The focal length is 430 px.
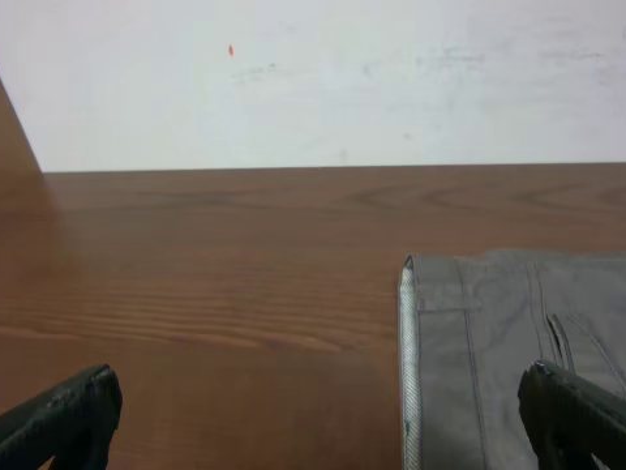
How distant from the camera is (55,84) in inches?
22.87

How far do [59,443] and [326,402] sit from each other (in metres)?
0.223

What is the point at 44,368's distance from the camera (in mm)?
324

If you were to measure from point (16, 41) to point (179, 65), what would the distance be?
0.720 feet

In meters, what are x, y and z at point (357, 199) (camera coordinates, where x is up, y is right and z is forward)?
(0.044, 0.055, 0.516)

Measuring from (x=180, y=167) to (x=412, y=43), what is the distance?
0.361 m

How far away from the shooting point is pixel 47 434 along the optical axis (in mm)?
73

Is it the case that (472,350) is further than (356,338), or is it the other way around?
(356,338)

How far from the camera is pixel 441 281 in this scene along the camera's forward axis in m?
0.372

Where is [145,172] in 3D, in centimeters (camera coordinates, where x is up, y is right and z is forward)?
(9.2, -24.9, 63.4)

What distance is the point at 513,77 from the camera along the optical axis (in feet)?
1.653

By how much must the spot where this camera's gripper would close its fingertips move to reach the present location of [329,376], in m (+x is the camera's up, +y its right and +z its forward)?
(-0.066, 0.011, 0.203)

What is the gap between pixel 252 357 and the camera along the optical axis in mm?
319

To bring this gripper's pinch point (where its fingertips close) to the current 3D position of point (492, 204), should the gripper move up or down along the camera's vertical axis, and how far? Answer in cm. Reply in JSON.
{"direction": "up", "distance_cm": 6.9}

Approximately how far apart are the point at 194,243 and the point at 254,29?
26.9cm

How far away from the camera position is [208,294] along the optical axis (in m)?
0.385

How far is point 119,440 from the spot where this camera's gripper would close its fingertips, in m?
0.233

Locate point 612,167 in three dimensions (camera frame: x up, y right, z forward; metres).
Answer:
(0.086, 0.385, 0.533)

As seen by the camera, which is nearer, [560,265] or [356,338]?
[356,338]

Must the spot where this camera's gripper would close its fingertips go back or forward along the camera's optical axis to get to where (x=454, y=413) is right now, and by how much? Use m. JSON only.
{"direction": "forward", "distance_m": 0.170}

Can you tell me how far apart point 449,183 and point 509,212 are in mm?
90

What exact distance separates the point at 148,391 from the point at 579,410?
29.1 centimetres

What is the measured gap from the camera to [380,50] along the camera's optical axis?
50.6 cm

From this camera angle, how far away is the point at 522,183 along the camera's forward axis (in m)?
0.515

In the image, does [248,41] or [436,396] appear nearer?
[436,396]

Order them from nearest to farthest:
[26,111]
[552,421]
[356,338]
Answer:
[552,421] → [356,338] → [26,111]

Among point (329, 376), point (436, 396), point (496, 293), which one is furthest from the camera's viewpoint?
point (496, 293)
